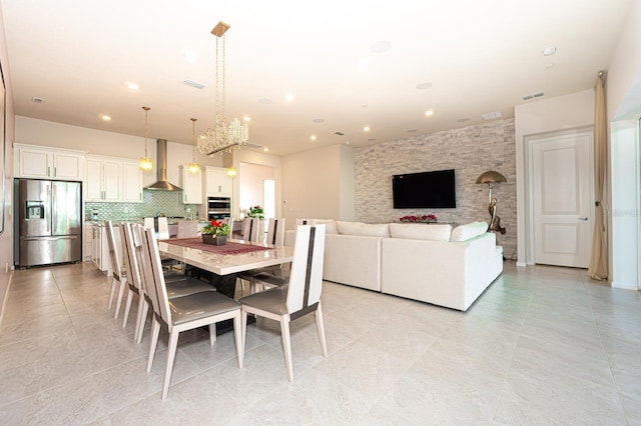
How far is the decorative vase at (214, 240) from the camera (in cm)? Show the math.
Endpoints: (201, 239), (227, 240)
Physical size ≈ 27.6 cm
Size in the image = √((227 - 201)² + (240 - 239)²) = 26 px
Focal length ≈ 280 px
Depth = focal length × physical size / size in the image = 280 × 27.6 / 26 = 297.2 cm
